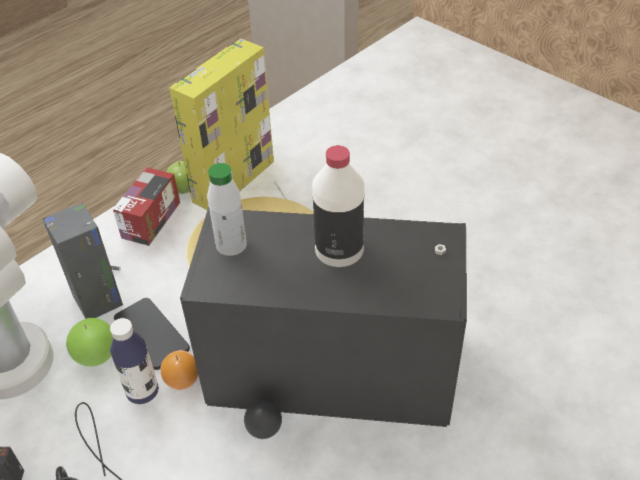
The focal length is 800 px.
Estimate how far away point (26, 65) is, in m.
3.449
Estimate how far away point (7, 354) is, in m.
1.221
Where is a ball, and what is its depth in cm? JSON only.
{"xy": [262, 419], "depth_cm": 115.0}
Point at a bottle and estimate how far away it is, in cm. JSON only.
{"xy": [338, 210], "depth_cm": 100.6}
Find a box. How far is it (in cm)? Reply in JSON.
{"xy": [224, 118], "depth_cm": 143.0}
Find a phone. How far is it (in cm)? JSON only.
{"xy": [153, 330], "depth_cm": 132.6}
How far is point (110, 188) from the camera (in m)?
2.872
